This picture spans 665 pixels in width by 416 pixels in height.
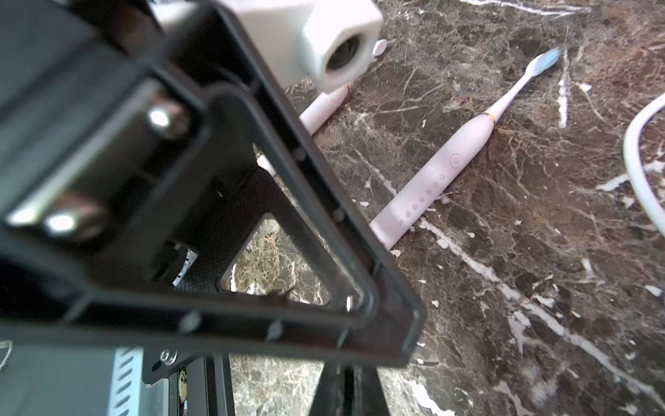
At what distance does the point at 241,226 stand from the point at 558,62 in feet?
0.956

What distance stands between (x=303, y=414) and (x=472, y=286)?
142mm

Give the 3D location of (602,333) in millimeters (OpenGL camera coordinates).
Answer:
(148, -64, -142)

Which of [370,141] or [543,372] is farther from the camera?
[370,141]

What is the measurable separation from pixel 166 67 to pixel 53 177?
0.023 m

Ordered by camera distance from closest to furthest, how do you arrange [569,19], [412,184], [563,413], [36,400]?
[563,413] → [412,184] → [569,19] → [36,400]

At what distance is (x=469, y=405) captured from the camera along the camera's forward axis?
0.503 ft

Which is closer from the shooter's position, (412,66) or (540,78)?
(540,78)

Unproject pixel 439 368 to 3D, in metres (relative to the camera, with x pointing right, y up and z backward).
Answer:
(0.067, -0.094, -0.167)

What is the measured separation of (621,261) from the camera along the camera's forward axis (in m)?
0.152

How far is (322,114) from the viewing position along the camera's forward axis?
1.029 ft

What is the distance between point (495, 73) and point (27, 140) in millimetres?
312

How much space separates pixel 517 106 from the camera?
226mm

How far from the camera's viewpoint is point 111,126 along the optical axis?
4.5 cm

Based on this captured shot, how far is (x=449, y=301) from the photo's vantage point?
182mm

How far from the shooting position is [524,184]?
0.638 feet

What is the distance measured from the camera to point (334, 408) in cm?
6.7

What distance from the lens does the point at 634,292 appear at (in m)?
0.144

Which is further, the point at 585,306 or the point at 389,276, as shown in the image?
the point at 585,306

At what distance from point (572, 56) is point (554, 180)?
123mm

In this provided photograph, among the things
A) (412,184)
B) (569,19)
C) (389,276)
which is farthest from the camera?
(569,19)

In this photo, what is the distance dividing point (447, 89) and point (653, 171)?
16.3 cm

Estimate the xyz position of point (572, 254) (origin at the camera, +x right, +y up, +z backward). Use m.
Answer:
(0.151, -0.027, -0.164)
